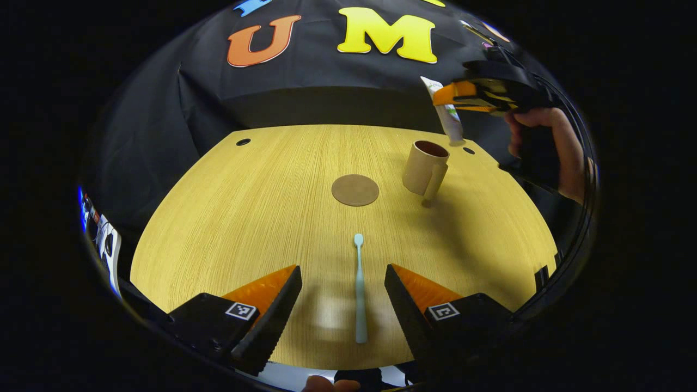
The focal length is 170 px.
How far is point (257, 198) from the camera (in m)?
0.303
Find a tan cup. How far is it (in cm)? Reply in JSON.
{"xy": [426, 167], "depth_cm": 28.0}
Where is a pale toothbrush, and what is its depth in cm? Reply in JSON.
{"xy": [359, 288], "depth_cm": 19.2}
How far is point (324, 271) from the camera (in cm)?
21.2
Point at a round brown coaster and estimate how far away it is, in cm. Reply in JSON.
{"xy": [355, 190], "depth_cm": 32.8}
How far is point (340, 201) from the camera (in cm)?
30.6
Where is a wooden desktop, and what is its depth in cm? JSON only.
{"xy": [245, 218], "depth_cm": 26.7}
